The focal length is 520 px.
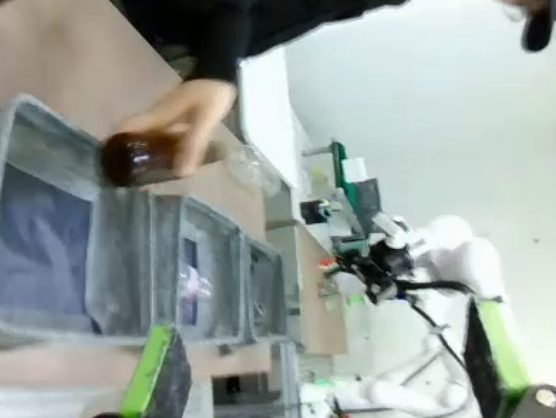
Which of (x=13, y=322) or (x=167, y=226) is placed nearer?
(x=13, y=322)

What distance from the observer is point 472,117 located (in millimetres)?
3824

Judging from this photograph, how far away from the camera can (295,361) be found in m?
2.129

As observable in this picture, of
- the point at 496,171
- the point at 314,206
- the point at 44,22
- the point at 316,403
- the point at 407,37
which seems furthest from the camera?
the point at 496,171

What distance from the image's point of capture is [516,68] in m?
3.241

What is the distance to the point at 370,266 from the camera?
1091 millimetres

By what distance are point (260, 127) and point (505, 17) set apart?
6.730ft

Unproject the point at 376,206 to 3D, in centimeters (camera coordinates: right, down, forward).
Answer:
(54.3, -1.0, 281.8)

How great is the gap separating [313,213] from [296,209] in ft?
0.291

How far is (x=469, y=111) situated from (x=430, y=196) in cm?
80.4

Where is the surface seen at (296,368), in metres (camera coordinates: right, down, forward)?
(0.086, 0.679, 2.123)

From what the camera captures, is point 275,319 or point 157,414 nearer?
point 157,414

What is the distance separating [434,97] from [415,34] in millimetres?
734

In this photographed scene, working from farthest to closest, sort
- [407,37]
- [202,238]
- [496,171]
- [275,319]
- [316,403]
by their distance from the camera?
[496,171] → [407,37] → [316,403] → [275,319] → [202,238]

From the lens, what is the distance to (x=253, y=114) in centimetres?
156.8

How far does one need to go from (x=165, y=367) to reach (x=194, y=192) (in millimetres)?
895

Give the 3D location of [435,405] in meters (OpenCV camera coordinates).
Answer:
(0.643, 0.789, 1.913)

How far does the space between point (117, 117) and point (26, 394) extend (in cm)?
44.5

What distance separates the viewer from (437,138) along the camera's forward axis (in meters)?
4.118

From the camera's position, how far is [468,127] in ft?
12.975

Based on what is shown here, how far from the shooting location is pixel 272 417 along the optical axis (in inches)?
83.15

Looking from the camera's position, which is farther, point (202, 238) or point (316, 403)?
point (316, 403)

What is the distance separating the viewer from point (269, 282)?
1288mm
